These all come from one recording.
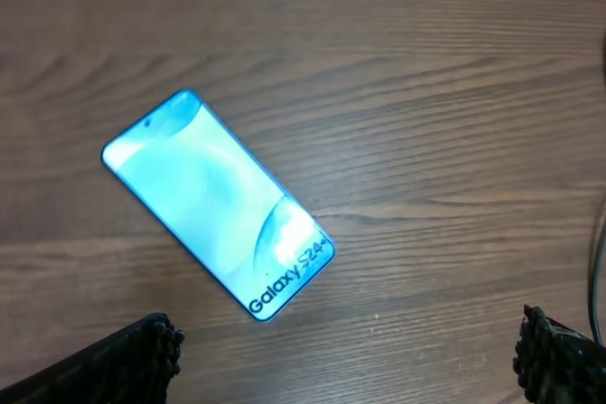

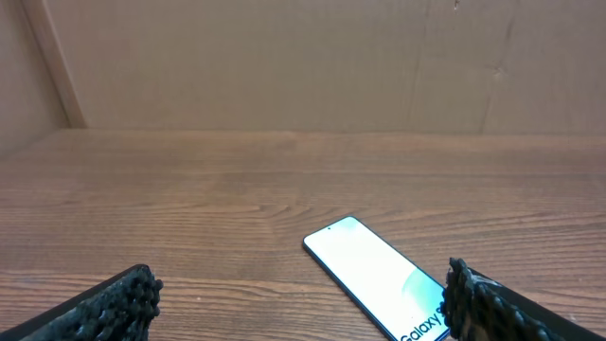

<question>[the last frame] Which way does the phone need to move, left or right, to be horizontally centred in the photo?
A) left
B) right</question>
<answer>A</answer>
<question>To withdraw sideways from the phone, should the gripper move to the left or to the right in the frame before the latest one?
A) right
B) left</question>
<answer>A</answer>
